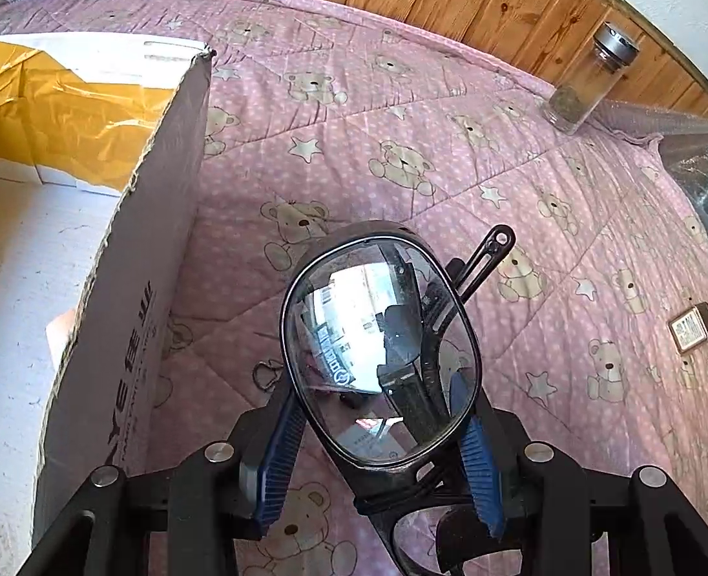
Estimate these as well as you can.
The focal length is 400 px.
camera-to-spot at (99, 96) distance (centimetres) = 16.2
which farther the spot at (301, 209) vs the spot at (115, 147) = spot at (301, 209)
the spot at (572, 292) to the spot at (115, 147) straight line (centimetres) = 37.4
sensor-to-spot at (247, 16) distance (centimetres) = 40.4
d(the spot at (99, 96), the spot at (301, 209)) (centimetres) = 15.9
